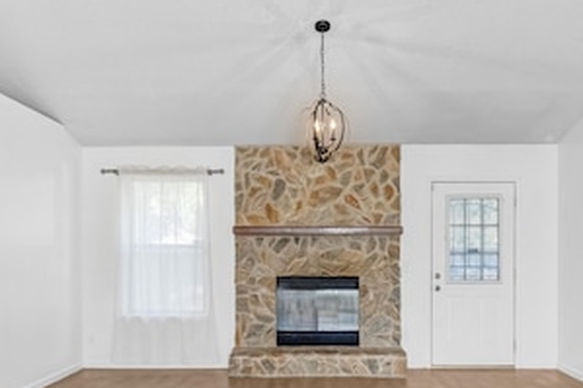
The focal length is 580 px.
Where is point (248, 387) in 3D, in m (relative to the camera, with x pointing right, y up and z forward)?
(-0.42, -1.93, 5.54)

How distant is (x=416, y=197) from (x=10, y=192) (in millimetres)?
4183

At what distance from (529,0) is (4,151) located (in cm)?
436

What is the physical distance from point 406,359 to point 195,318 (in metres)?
2.41

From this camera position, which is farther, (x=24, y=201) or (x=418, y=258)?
(x=418, y=258)

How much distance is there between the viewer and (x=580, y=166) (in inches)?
235

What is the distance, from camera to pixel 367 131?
637 cm

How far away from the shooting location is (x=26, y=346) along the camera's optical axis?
5.28 meters

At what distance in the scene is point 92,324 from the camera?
21.7ft

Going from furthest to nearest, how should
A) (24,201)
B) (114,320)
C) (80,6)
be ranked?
(114,320), (24,201), (80,6)

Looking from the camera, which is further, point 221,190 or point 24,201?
point 221,190

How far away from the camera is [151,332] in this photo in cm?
649

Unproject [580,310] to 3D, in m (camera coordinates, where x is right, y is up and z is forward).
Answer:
(3.00, -1.22, 5.80)

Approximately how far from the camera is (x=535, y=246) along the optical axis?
652 cm

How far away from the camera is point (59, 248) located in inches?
241

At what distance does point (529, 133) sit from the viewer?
251 inches

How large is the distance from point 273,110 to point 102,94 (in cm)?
163

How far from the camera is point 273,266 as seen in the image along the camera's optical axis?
6.62m

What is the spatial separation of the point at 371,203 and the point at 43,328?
373 cm

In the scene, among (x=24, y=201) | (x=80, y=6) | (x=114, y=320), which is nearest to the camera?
(x=80, y=6)

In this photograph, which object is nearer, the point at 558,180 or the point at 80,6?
the point at 80,6

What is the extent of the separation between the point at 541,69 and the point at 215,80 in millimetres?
2890

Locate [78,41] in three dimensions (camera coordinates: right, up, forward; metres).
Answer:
(-1.68, 1.17, 4.80)
